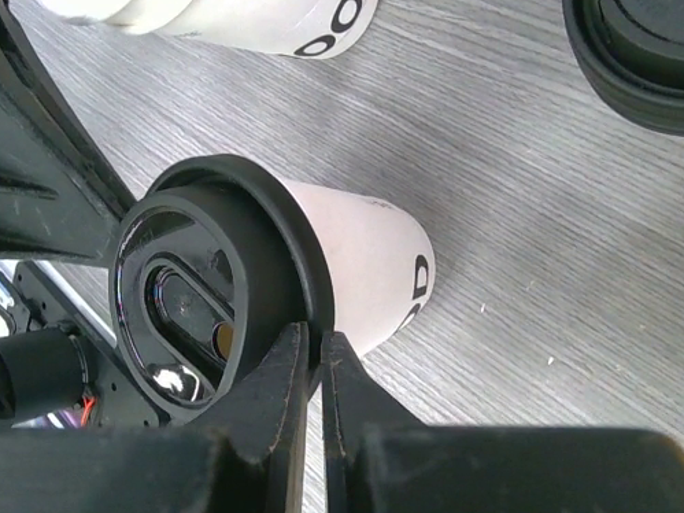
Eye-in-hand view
Tell me the distance from the viewpoint to the spot at pixel (x=3, y=360).
Answer: approx. 34.4 cm
Tell me the depth offset from the spot at pixel (x=495, y=66) to the spot at pixel (x=143, y=405).
Answer: approx. 13.6 cm
How far away does the spot at pixel (x=527, y=285) sit from the point where this was shot?
Answer: approx. 22.5 cm
does the spot at pixel (x=513, y=403) sit further than 40 cm away from the lens
(yes/no)
Answer: no
distance from camera to the spot at pixel (x=462, y=206)?
Answer: approx. 23.6 cm
Estimate how far from the lens the spot at pixel (x=553, y=115) is.
Answer: approx. 21.4 cm
